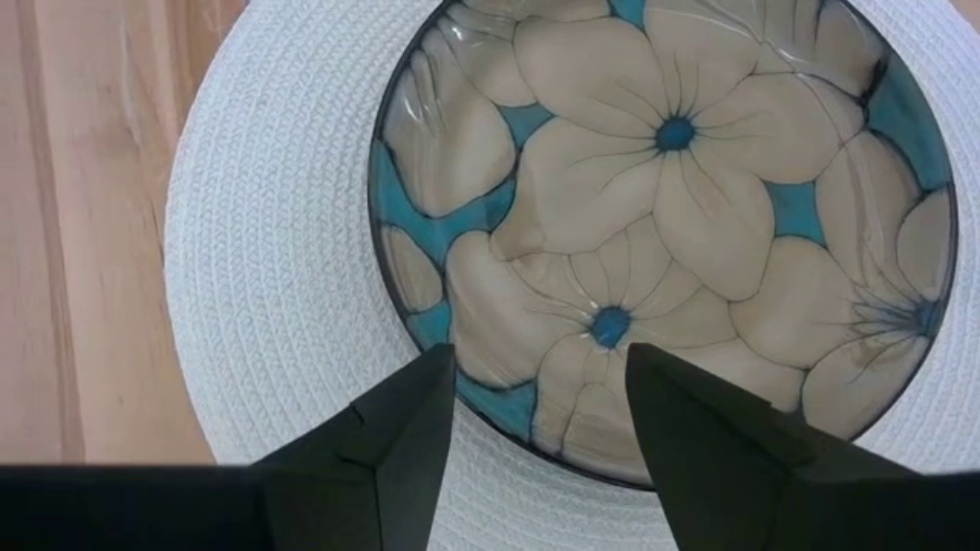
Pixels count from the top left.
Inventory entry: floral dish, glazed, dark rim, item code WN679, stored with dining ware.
to point at the beige-and-blue flowered bowl near (672, 199) how must the gripper move in left right and up down
60 millimeters right / 16 millimeters up.
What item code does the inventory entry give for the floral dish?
Item code WN679
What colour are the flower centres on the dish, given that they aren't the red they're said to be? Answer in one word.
Blue
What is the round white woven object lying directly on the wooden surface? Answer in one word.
Placemat
Given the gripper's current pointing direction, how far ahead of the fingertips is the beige-and-blue flowered bowl near (672, 199)?
97 millimeters.
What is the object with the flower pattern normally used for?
It is normally used for holding or serving food.
